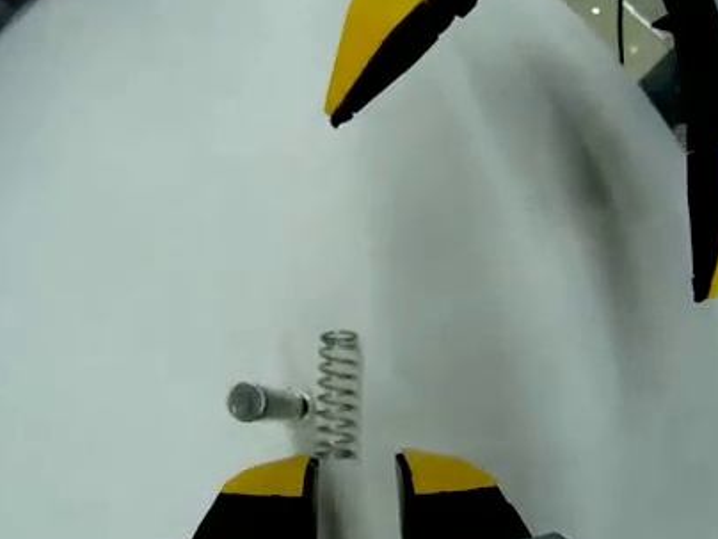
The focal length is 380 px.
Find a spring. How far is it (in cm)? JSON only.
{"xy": [336, 402], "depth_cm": 14.7}
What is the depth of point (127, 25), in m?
0.295
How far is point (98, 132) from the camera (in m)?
0.228
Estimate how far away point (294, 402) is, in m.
0.134
